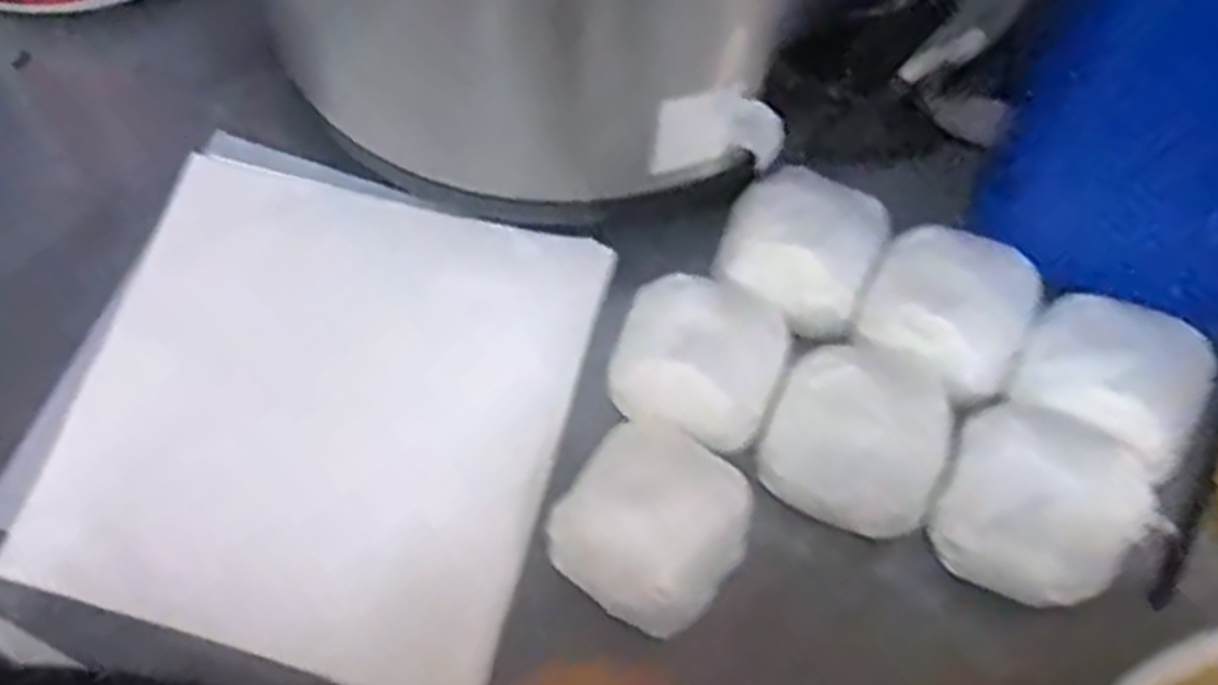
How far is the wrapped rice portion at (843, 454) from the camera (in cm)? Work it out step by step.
Opposite edges: (893, 353), (823, 524)
Actual size ≈ 9.0 cm
Size in the image = √((893 - 823)² + (524 - 353)²) = 185 px
Focal length ≈ 1030 px
Distance = focal length × actual size / size in the image = 1030 × 9.0 / 185 = 50.1 cm
